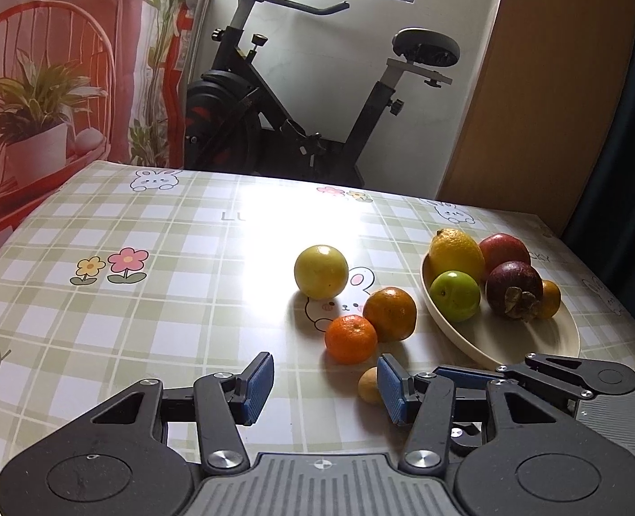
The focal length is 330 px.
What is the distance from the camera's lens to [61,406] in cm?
15.4

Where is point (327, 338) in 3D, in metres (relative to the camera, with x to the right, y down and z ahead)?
(0.007, 0.056, 0.229)

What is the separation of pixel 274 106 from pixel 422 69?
49.8cm

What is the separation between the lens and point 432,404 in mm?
81

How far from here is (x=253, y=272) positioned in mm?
301

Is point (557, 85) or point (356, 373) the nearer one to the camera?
point (356, 373)

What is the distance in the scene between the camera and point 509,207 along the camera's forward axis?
65.2 centimetres

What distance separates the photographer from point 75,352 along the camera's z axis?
0.190m

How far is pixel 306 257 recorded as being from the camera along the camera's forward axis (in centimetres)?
26.8

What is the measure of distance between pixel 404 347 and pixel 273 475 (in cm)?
22.1

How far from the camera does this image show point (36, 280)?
0.757ft

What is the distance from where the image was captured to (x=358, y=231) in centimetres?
39.8

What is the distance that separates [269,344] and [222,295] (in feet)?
0.204

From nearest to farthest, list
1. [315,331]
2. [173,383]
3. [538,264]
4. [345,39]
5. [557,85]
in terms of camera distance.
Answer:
[173,383] < [315,331] < [538,264] < [557,85] < [345,39]

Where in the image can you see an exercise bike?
(286, 108)

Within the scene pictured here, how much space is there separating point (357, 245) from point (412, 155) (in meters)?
1.096

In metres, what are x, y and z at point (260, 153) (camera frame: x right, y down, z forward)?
(-0.210, -0.386, 1.182)
